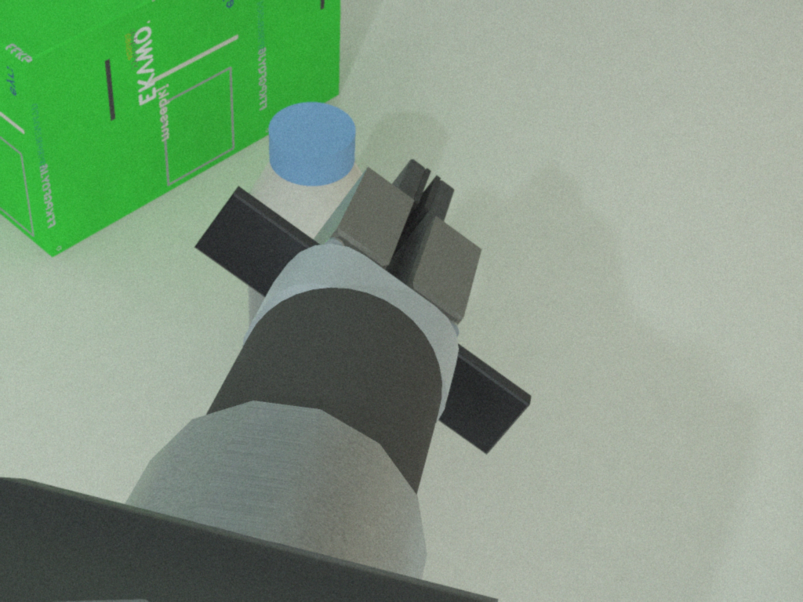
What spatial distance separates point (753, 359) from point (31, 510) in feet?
1.554

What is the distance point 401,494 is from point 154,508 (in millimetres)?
48

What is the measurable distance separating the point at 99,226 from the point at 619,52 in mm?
269

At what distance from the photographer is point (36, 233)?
0.710 m

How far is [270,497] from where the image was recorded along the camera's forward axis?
0.283 meters

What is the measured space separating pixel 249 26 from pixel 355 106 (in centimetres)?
8.4

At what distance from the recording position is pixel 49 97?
2.162 feet

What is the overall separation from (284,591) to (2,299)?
47.4 centimetres

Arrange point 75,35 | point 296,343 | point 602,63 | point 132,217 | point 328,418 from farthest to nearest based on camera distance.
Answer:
point 602,63, point 132,217, point 75,35, point 296,343, point 328,418

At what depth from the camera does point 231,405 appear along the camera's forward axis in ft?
1.084

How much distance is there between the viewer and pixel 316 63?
769 mm

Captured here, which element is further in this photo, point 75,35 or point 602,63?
point 602,63

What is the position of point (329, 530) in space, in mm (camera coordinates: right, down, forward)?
(-12, 37, 282)

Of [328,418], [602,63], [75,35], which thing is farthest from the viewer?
[602,63]

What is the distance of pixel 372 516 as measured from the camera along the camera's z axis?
29.5 cm

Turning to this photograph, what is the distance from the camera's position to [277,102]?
764mm

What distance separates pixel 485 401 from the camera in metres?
0.418

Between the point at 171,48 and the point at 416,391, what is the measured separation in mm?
370

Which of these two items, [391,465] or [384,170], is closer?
[391,465]

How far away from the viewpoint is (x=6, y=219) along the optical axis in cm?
72.5

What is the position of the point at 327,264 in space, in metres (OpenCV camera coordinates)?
(-0.017, -0.008, 0.394)

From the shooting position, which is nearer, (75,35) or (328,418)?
(328,418)

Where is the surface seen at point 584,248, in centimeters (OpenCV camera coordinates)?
(7.7, -2.2, 72.8)
